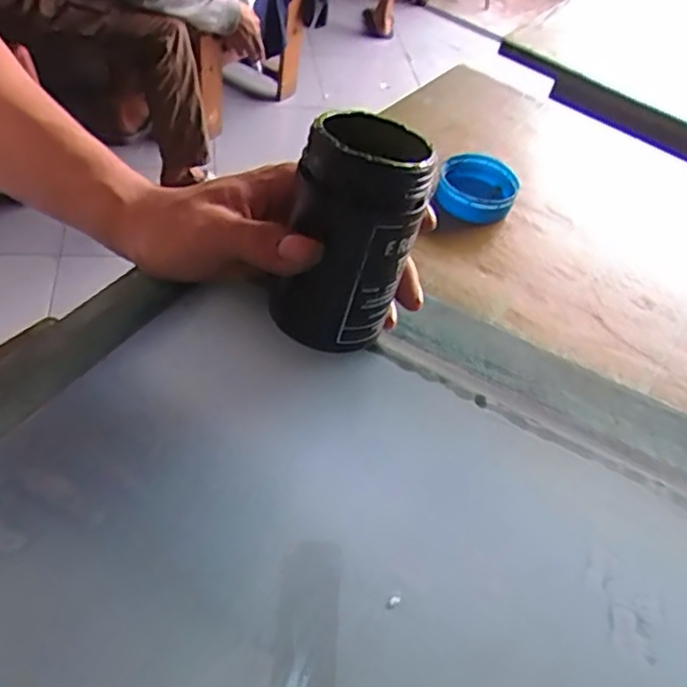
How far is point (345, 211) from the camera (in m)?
0.28
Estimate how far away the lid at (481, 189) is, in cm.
51.4
